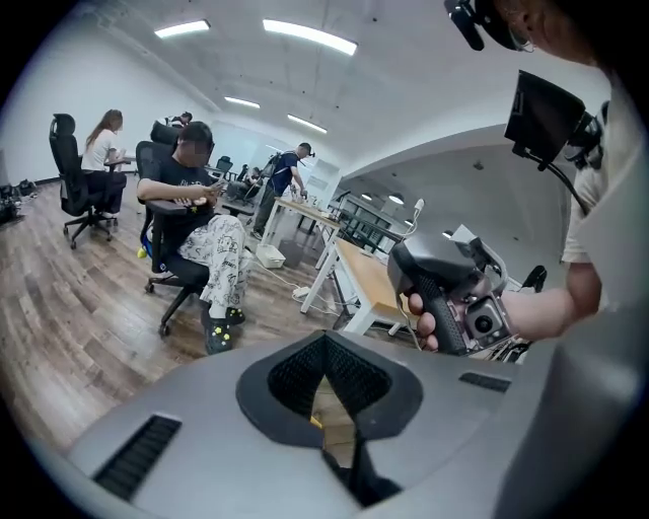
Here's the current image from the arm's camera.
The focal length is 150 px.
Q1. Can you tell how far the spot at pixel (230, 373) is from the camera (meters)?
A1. 0.051 meters.

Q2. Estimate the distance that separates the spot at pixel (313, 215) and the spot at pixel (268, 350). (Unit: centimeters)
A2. 200.9 centimeters.

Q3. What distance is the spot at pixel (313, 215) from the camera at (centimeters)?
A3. 199.6 centimeters.

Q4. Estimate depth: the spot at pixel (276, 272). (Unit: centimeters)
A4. 173.2 centimeters.

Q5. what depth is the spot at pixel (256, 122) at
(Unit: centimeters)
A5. 390.2 centimeters.

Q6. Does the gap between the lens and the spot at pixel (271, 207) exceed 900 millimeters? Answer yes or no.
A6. Yes.

